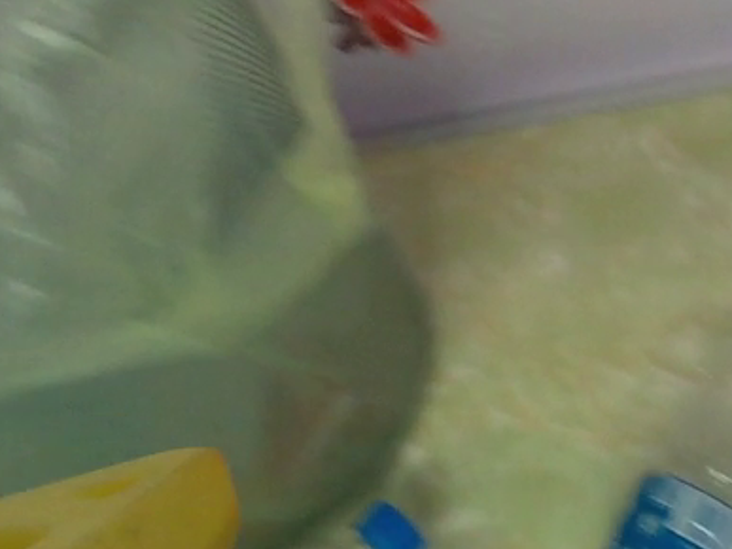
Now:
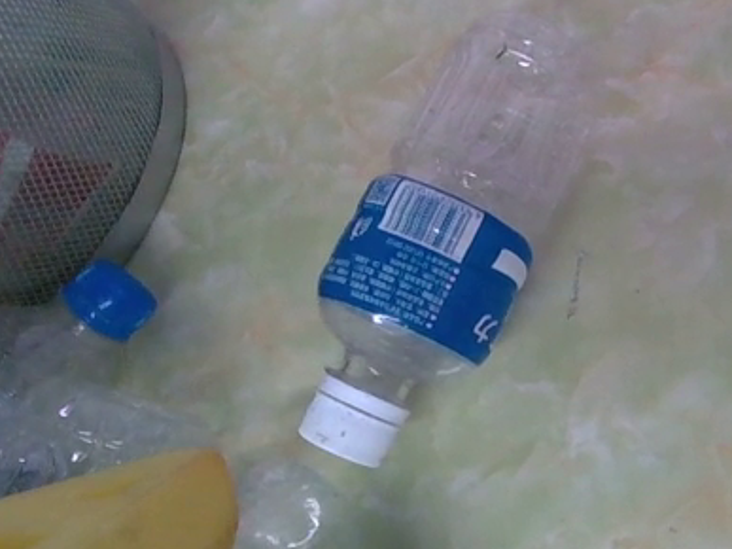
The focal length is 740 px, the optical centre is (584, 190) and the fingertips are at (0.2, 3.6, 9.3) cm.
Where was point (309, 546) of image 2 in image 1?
out of view
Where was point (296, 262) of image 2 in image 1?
[539, 513]
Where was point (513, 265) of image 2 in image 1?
out of view
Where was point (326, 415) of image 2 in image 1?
out of view
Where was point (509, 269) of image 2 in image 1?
out of view
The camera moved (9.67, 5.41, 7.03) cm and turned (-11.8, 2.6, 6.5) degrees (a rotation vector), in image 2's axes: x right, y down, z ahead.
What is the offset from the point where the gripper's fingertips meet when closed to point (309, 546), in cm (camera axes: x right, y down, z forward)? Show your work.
In image 1: out of view, so can't triangulate
Estimated depth ~ 26.3 cm
Right of the camera ~ -9.9 cm
Down from the camera ~ 12.8 cm
From the fingertips = (right, down, depth) - fingertips = (-9.9, 12.8, 26.3) - (0.2, 3.6, 9.3) = (-10.1, 9.2, 17.0) cm
Would closing now pinch that exact spot? no
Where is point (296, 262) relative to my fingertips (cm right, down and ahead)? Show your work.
In image 1: (539, 513)
Lens distortion: small
Without the rotation = (539, 513) rotated by (11.8, -2.6, -6.5) degrees = (535, 350)
Shift in x = 535 - 296 = 239 px
Pixels from centre = 535 - 584 = -49 px
Depth = (focal length * move right - pixels from centre * move ahead) / shift = (740 * 9.67 - (-49) * 7.03) / 239 = (7155.8 - (-344.47)) / 239 = 7500.27 / 239 = 31.4 cm
Right of the camera = (x - centre x) * depth / focal length = (296 - 584) * 31.4 / 740 = -12.2 cm
Down from the camera = (y - centre y) * depth / focal length = (262 - 190) * 31.4 / 740 = 3.1 cm
From the fingertips = (right, down, depth) - fingertips = (-12.2, 3.1, 31.4) - (0.2, 3.6, 9.3) = (-12.4, -0.5, 22.1) cm
Would closing now pinch that exact spot? no
